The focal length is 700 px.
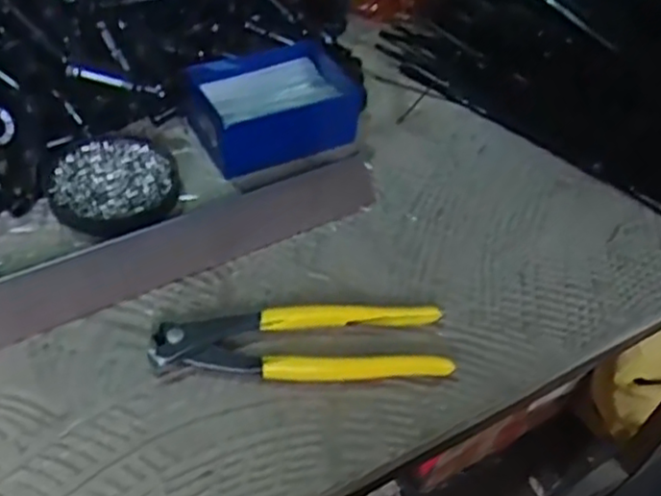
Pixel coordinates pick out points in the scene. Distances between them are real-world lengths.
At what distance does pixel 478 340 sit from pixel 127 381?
20.3cm

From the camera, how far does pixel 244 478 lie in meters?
0.344

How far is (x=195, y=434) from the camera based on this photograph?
1.176 ft

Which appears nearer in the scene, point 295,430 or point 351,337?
point 295,430

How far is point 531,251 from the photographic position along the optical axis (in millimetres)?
474

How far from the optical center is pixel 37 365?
0.378 meters

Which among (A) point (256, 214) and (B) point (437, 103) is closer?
(A) point (256, 214)

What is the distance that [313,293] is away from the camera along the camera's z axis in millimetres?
434

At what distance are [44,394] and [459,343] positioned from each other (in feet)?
0.762

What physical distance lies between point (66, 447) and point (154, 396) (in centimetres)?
4.9

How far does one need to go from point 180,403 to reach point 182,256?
104 millimetres

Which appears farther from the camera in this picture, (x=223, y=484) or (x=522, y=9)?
(x=522, y=9)

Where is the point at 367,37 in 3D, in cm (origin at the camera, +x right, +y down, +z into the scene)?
(3.5, -20.1, 66.8)

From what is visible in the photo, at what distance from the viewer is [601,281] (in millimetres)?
463

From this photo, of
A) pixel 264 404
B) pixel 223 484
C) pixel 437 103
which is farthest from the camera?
pixel 437 103

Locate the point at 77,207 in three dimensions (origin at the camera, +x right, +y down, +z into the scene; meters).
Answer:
(-0.164, -0.027, 0.454)

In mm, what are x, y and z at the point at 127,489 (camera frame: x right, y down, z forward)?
(-97, 116, 335)

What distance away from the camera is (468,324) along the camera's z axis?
0.428 meters

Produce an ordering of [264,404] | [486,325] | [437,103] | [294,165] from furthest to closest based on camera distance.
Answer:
[437,103]
[294,165]
[486,325]
[264,404]

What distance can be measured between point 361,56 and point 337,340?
1.078 ft

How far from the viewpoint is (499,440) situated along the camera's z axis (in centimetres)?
118.3

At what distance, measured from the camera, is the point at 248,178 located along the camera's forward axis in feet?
1.658

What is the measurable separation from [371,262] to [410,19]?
0.323 metres
